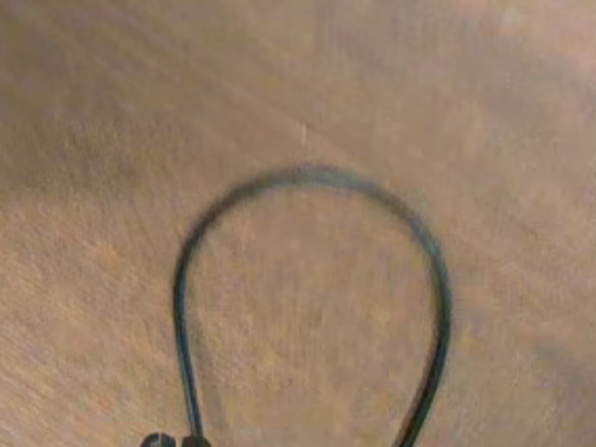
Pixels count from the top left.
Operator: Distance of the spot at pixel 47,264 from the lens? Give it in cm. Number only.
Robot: 21.0
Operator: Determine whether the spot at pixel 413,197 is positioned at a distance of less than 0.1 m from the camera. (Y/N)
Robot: N.
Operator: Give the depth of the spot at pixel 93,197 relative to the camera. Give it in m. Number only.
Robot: 0.220
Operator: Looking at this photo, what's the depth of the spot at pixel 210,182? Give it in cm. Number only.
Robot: 23.1
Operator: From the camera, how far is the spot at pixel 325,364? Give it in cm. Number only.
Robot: 21.9
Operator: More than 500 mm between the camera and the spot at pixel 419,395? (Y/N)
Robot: N.
